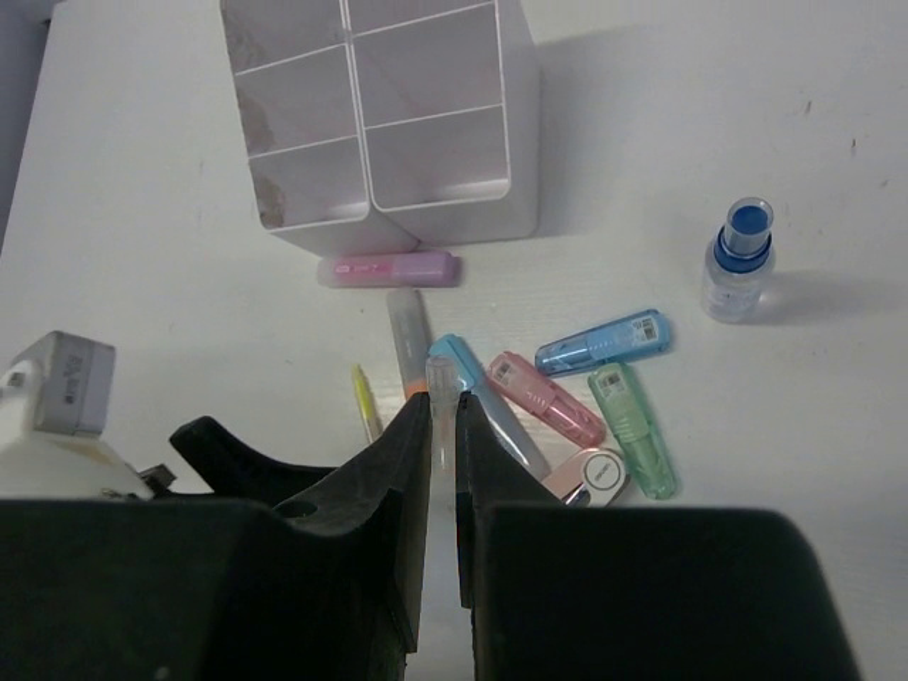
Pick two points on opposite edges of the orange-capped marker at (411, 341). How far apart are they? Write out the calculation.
Real span ≈ 2.7 cm
Edges: (395, 345), (431, 338)
Apparent span = sqrt((431 - 395)^2 + (345 - 338)^2) = 37 px
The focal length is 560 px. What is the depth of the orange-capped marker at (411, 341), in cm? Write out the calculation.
Distance = focal length * real span / apparent span = 560 * 2.7 / 37 = 40.9 cm
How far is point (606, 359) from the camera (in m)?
0.348
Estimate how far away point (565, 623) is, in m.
0.030
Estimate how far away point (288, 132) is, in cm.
41.9
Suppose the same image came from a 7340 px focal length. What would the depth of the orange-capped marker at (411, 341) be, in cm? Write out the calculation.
Distance = focal length * real span / apparent span = 7340 * 2.7 / 37 = 535.6 cm
